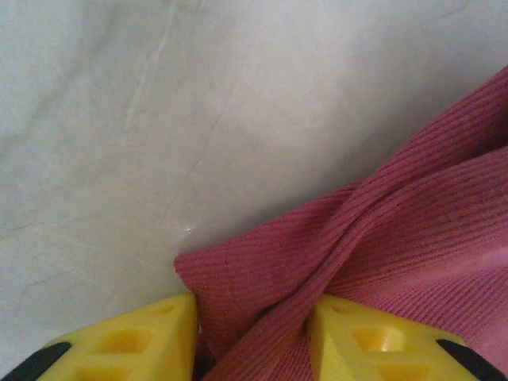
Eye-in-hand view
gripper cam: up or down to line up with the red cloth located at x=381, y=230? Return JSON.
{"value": "up"}
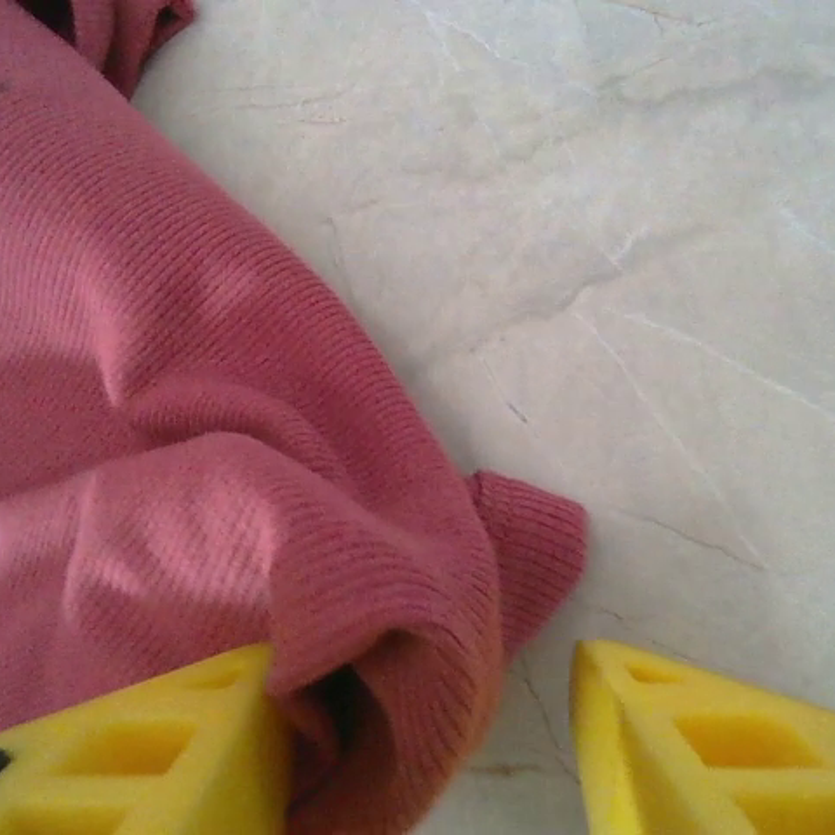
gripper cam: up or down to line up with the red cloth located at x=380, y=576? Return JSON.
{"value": "up"}
